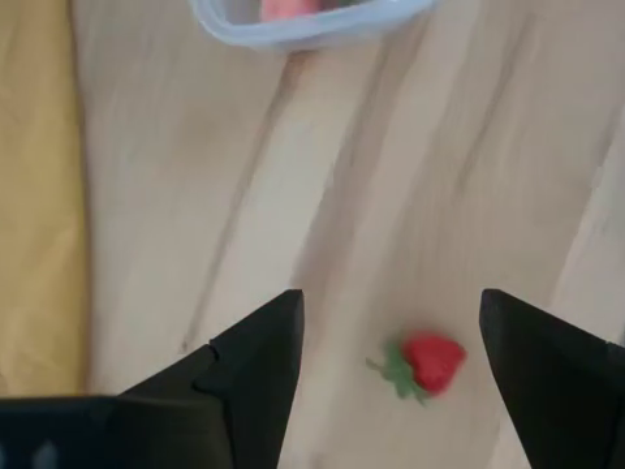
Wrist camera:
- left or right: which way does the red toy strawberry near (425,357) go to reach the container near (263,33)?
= left
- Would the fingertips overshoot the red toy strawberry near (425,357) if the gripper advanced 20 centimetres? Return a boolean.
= True
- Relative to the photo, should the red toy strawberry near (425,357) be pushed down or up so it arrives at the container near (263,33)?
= up
